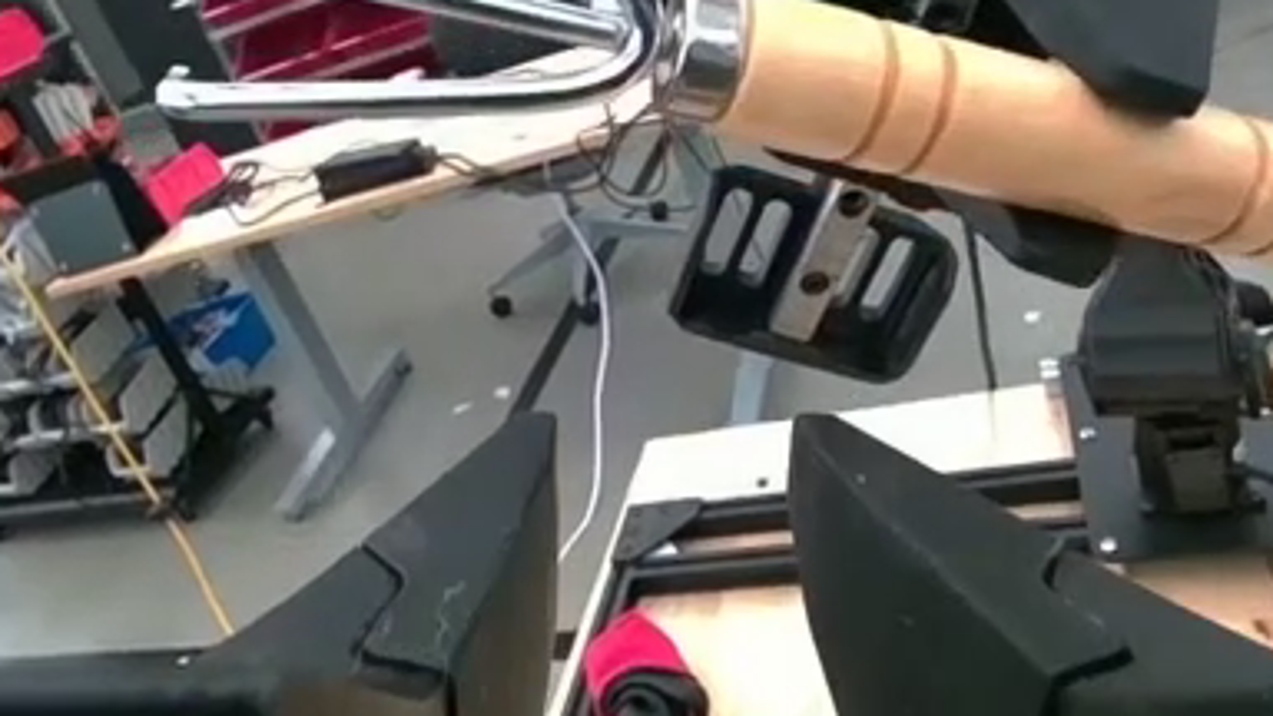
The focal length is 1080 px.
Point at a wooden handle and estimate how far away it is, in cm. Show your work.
Pixel: (873, 94)
Edge pixels: (1058, 209), (1088, 90)
Apparent size = sqrt((1088 - 1058)^2 + (209 - 90)^2) = 123 px
Real size: about 1.4 cm
Distance from the camera = focal length * real size / apparent size = 1080 * 1.4 / 123 = 12.3 cm
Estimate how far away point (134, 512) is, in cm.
307.9
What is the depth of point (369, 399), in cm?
312.2
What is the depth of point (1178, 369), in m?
0.558
